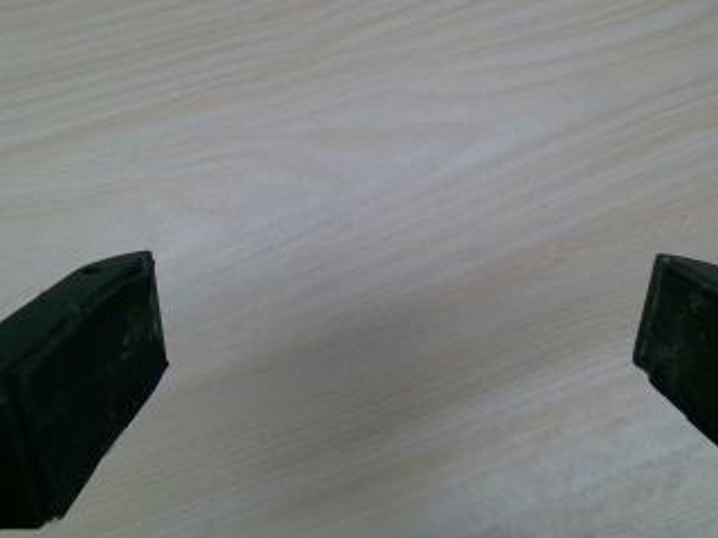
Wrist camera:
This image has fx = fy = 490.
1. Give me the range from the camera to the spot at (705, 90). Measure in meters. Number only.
0.200
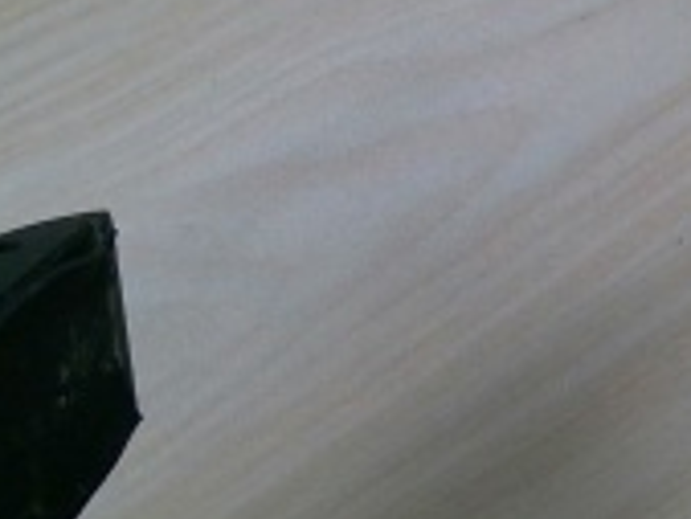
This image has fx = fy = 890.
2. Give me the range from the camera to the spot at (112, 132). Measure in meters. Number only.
0.192
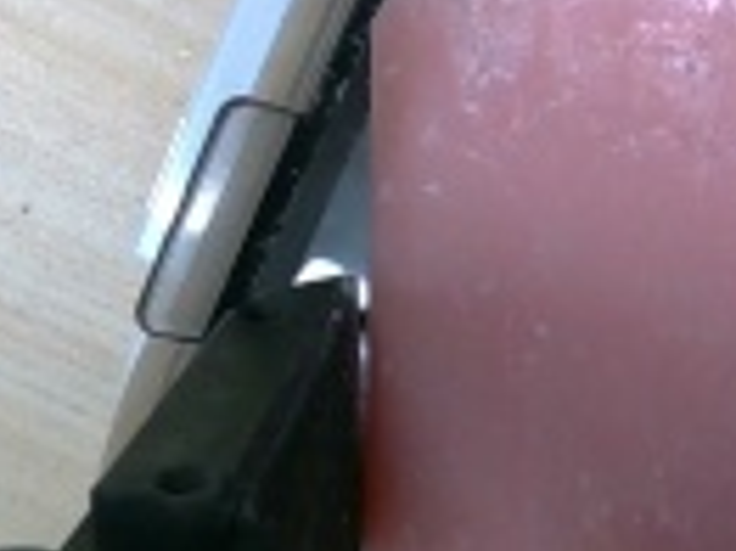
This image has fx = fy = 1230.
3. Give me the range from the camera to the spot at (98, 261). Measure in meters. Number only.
0.174
